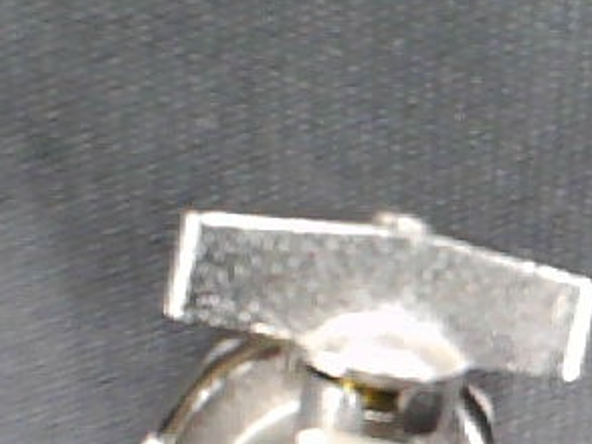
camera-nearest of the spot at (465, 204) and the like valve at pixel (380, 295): The like valve at pixel (380, 295).
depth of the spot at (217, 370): 14.0 centimeters.
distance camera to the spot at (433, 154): 16.7 centimeters.
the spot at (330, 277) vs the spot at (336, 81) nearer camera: The spot at (330, 277).
